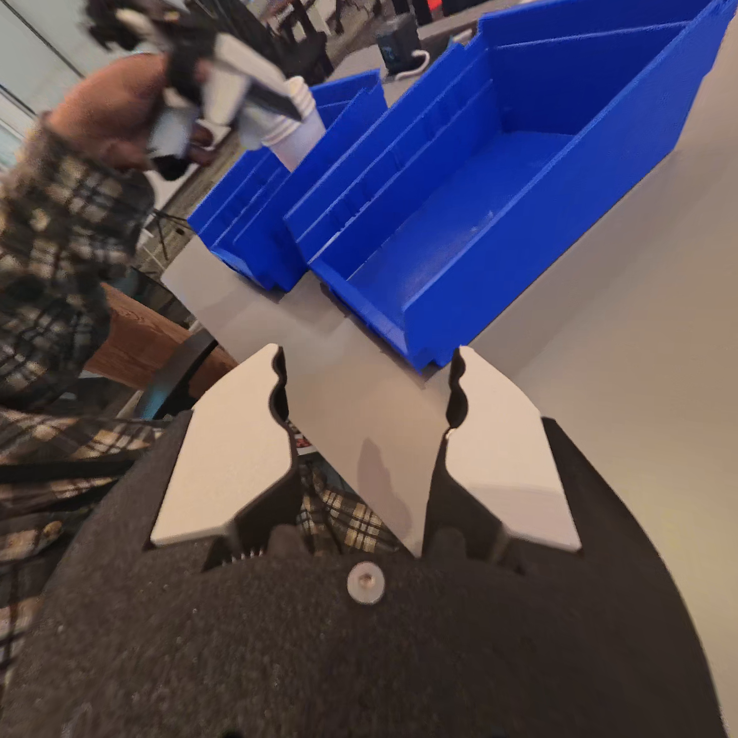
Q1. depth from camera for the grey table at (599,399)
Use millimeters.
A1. Roughly 203 millimeters

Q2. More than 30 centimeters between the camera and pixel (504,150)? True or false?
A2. True

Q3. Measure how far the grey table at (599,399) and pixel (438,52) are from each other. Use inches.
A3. Roughly 27.0 inches

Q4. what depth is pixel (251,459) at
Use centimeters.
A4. Roughly 7.4 centimeters

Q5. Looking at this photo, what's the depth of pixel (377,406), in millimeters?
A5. Roughly 285 millimeters

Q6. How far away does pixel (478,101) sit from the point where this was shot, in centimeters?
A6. Roughly 34.0 centimeters

